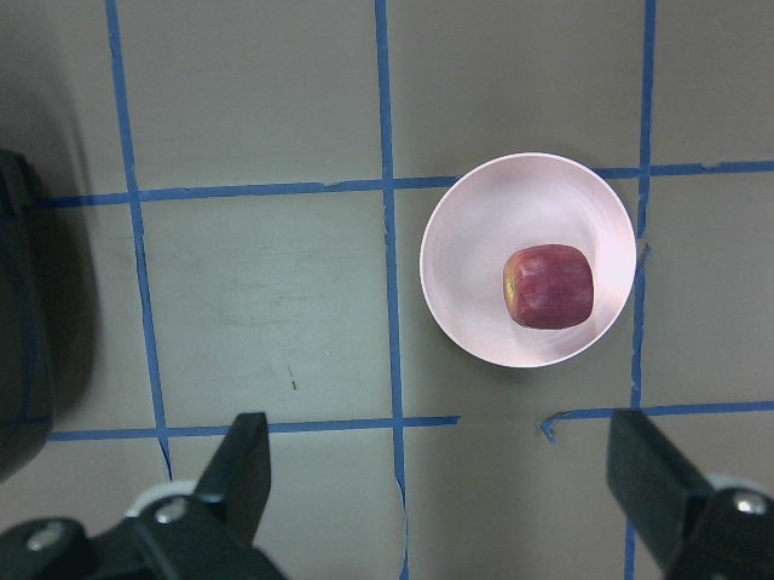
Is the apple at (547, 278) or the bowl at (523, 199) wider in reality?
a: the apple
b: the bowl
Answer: b
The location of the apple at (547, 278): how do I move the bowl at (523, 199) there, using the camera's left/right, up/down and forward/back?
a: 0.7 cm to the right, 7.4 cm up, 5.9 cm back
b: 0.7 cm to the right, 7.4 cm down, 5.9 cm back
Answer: b
